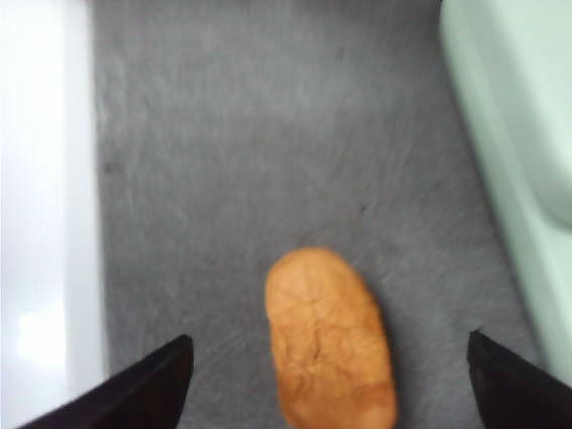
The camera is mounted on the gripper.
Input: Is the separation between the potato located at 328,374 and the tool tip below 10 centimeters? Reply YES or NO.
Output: YES
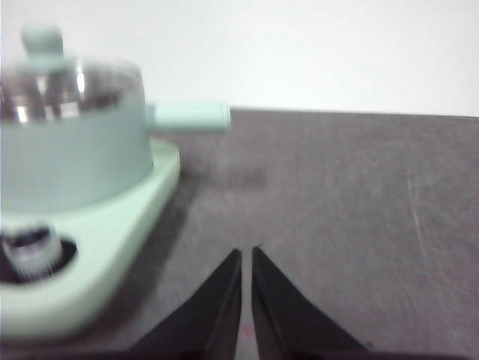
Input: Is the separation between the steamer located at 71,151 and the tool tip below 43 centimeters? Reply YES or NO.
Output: YES
